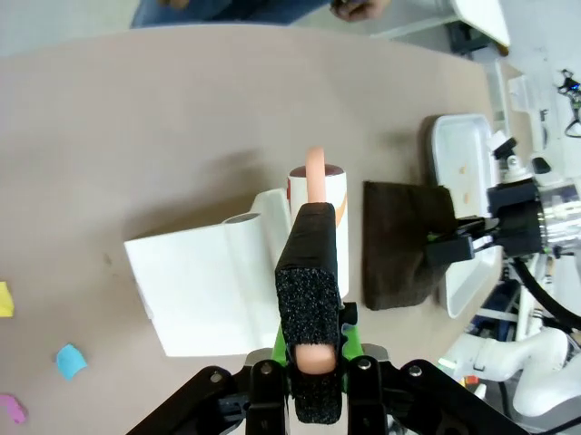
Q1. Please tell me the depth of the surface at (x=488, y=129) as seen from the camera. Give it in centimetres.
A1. Maybe 63 cm.

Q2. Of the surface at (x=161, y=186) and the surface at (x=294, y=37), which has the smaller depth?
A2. The surface at (x=161, y=186) is closer.

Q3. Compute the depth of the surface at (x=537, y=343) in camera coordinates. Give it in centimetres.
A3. Approximately 67 cm.

